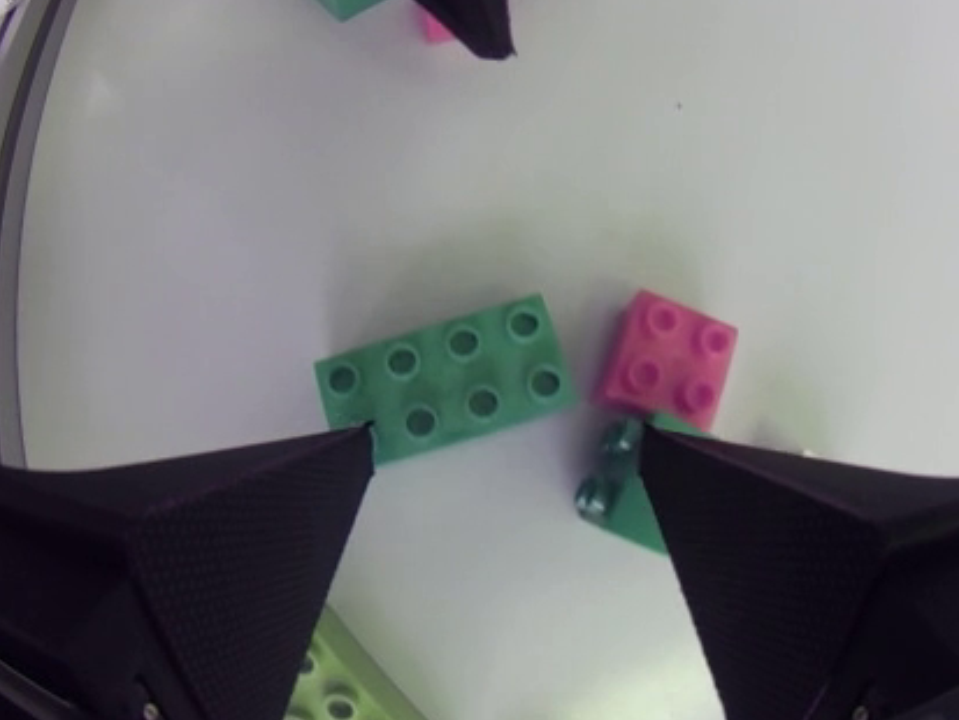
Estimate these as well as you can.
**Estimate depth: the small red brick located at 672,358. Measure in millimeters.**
I'd estimate 135 mm.

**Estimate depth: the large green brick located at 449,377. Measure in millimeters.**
I'd estimate 129 mm.

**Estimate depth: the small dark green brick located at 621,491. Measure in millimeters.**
I'd estimate 113 mm.

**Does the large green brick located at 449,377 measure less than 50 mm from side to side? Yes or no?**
yes

